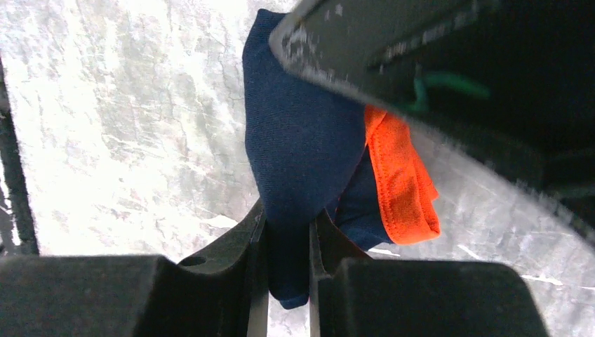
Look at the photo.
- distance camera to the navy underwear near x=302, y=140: 10.6 cm
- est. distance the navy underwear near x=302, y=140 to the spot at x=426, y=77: 4.9 cm
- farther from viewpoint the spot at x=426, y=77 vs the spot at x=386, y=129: The spot at x=386, y=129
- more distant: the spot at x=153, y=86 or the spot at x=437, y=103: The spot at x=153, y=86
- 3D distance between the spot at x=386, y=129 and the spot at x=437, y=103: 7.0 cm
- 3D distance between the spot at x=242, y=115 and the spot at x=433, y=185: 10.5 cm
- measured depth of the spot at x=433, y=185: 15.9 cm
